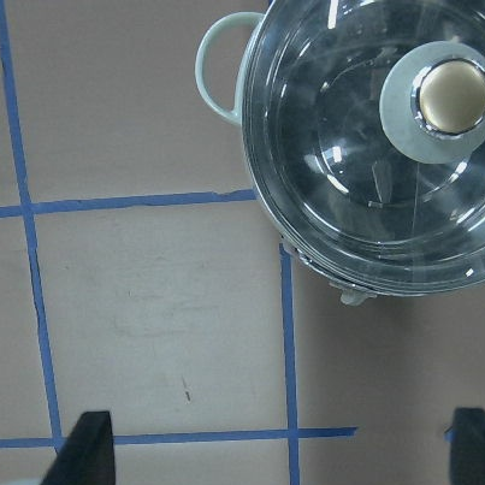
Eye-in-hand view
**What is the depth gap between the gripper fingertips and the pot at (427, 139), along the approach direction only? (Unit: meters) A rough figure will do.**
0.18m

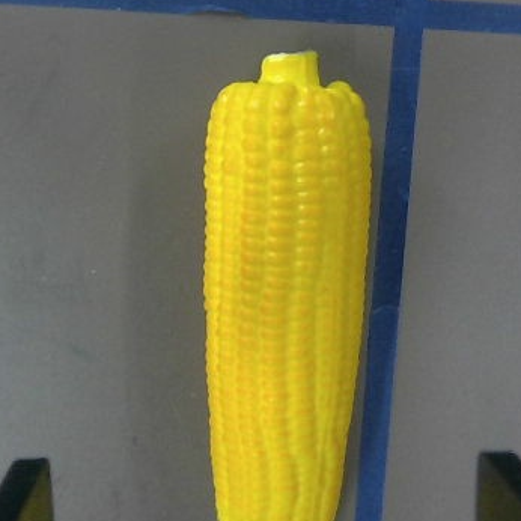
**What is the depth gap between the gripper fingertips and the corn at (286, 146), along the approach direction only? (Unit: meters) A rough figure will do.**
0.04m

